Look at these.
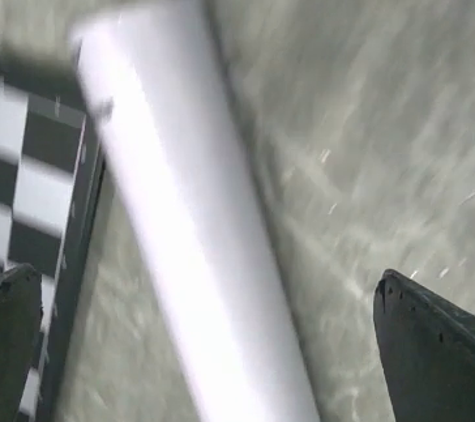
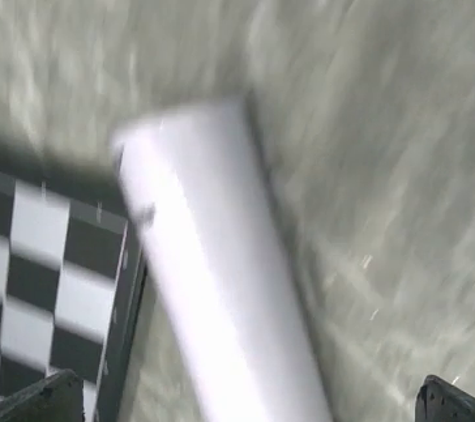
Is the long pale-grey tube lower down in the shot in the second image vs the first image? yes
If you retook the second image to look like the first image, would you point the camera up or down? down
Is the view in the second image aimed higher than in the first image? yes
